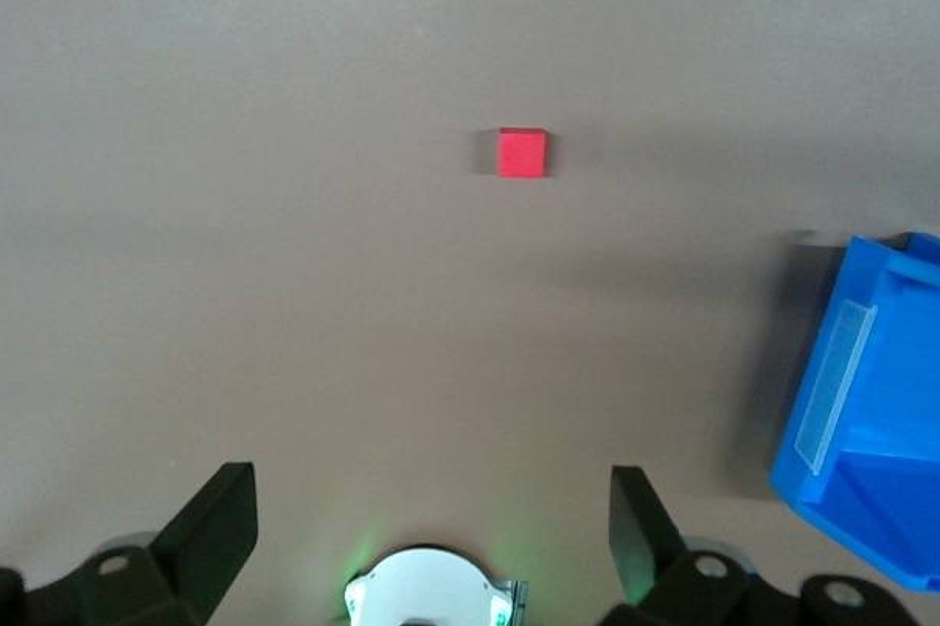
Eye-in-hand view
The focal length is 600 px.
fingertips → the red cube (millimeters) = 356
